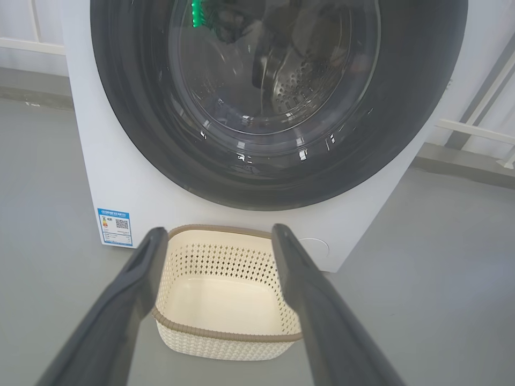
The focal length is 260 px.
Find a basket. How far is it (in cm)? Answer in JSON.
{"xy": [225, 318], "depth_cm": 51.9}
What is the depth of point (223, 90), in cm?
40.7
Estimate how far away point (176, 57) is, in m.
0.383
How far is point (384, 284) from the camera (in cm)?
64.6
